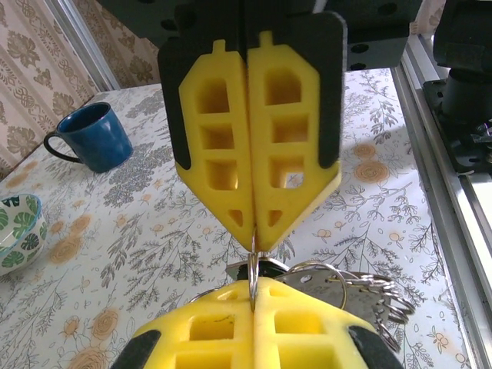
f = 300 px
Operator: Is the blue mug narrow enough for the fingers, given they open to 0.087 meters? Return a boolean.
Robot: False
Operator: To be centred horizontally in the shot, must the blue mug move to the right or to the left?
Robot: Right.
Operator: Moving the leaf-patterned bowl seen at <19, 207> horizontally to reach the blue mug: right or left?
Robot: Right.
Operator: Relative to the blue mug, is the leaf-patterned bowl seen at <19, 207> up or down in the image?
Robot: Down.
